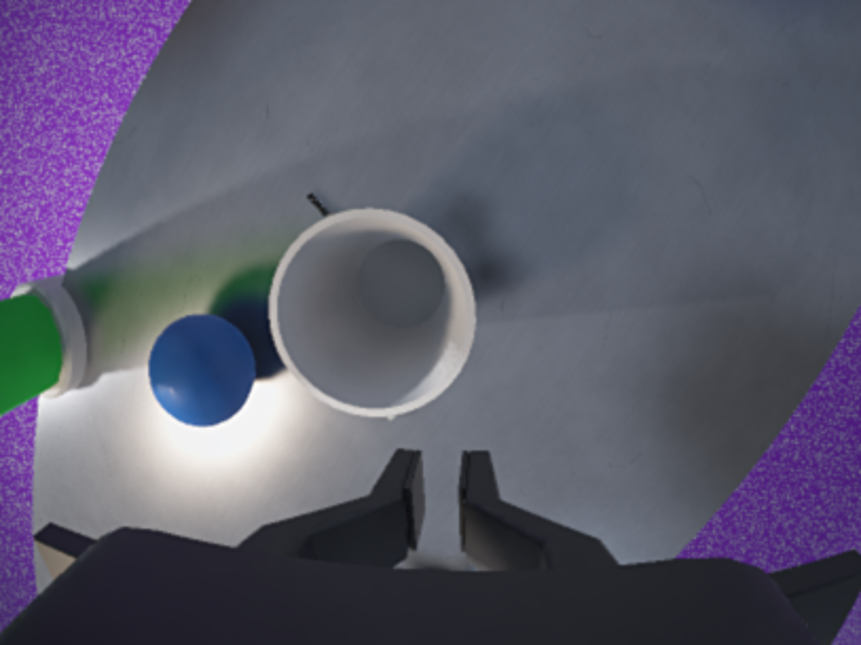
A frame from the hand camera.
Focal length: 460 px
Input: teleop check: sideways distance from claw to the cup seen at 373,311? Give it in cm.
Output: 5.2cm left
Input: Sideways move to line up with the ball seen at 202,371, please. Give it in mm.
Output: 130mm left
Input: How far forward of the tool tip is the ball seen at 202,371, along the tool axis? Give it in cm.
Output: about 9.7cm
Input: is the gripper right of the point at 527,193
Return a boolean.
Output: false
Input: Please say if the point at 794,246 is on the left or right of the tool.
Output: right
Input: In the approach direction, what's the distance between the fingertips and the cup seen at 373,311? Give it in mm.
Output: about 153mm
